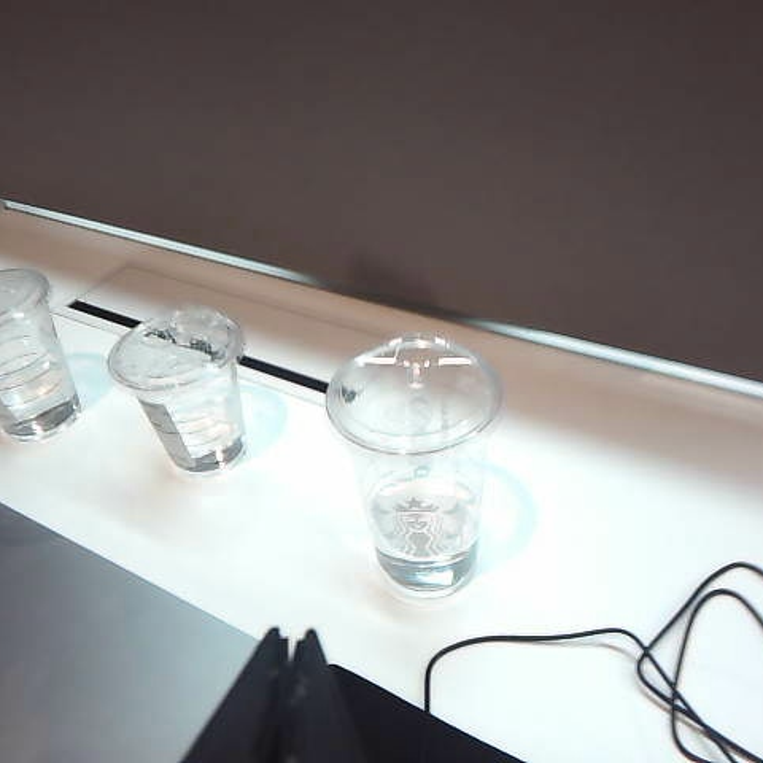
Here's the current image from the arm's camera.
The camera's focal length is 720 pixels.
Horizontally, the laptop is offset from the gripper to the left.
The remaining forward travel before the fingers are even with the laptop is 0.224 m.
